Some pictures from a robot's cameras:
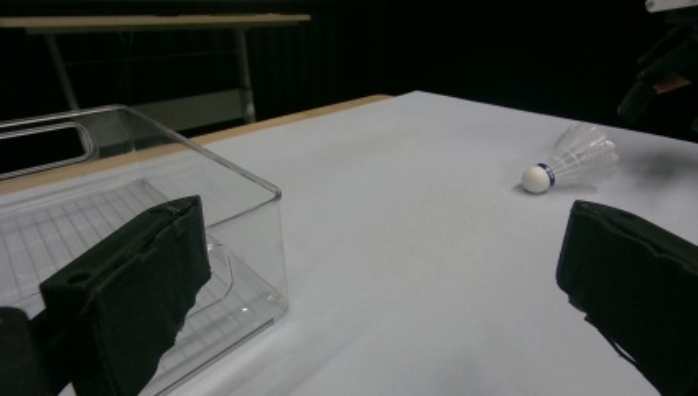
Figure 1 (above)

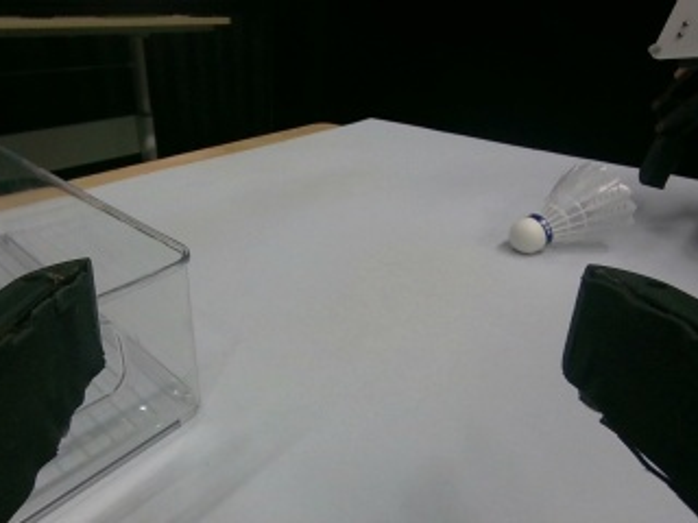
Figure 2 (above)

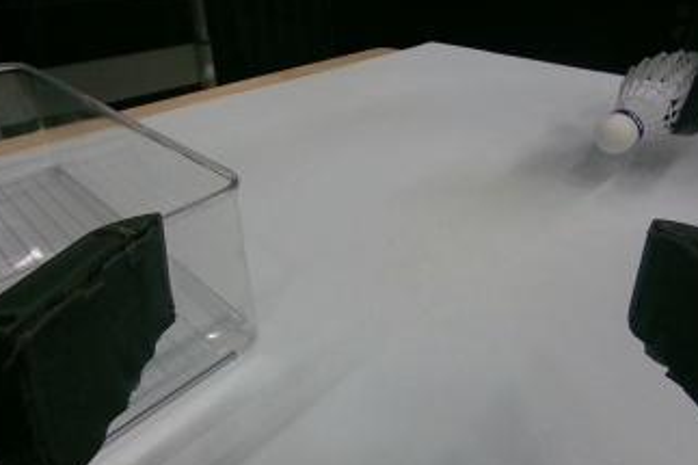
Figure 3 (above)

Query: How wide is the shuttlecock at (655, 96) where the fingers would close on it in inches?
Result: approximately 1.7 inches
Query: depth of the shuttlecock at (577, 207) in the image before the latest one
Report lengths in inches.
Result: approximately 13.7 inches
